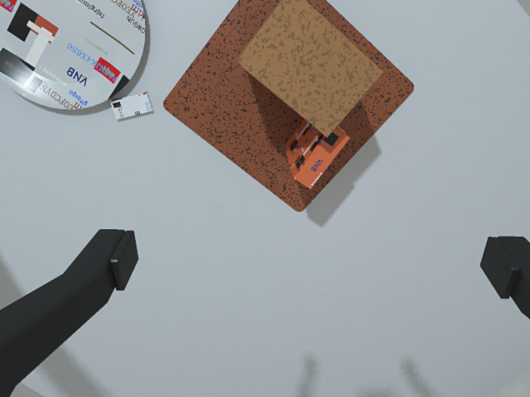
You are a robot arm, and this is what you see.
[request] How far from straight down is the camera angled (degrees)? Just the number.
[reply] 21
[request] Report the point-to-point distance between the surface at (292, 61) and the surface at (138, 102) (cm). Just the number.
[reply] 28.9
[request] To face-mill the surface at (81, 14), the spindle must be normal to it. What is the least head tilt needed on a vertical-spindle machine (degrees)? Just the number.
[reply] 0
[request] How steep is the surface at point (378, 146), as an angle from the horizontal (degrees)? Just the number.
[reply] 0
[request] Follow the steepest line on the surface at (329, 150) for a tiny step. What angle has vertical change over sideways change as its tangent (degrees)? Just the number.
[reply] 0
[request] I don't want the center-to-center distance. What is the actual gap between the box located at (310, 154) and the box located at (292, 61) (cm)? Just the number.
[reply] 0.7
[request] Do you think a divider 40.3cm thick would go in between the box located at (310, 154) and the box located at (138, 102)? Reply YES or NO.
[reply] NO.
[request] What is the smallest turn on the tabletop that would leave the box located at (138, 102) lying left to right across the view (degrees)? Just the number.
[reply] 13
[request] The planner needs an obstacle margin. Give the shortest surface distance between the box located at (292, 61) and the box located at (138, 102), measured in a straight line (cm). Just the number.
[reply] 14.6
